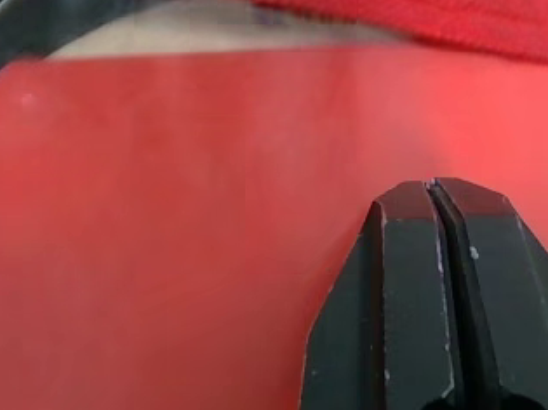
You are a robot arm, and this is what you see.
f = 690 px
farther target (pixel column 343, row 372, pixel column 37, row 289): pixel column 37, row 289
the paddle located at column 233, row 275 distance from lens: 10.0 cm
sensor-to-pixel column 110, row 313 distance: 9.8 cm
pixel column 449, row 185 camera distance: 8.5 cm
extra depth of pixel column 176, row 70 over pixel column 534, row 280: 4.6 cm
